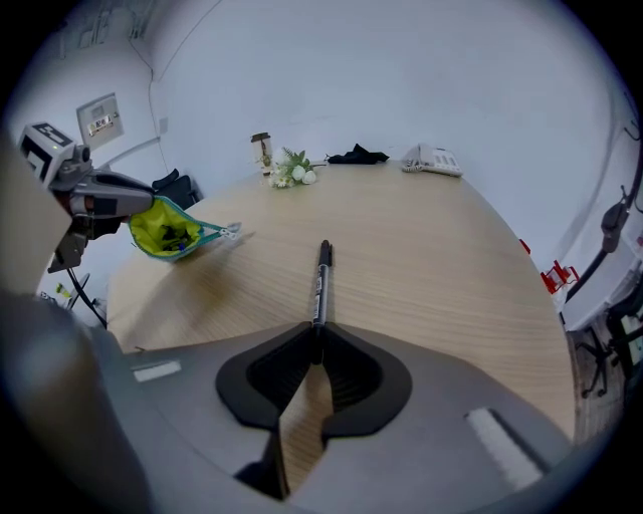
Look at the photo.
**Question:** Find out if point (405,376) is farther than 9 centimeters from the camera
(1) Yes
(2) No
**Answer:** 2

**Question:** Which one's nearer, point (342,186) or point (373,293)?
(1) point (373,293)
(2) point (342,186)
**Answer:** 1

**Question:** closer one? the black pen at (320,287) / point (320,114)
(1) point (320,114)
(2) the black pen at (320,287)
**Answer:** 2

